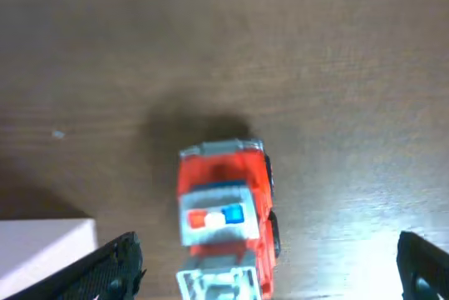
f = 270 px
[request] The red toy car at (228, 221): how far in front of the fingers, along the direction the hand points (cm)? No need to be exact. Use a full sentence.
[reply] The remaining forward travel before the fingers are even with the red toy car at (228, 221) is 4cm.
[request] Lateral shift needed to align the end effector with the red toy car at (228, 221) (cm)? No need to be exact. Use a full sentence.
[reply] Measured left/right from the fingertips, the red toy car at (228, 221) sits 2cm left.
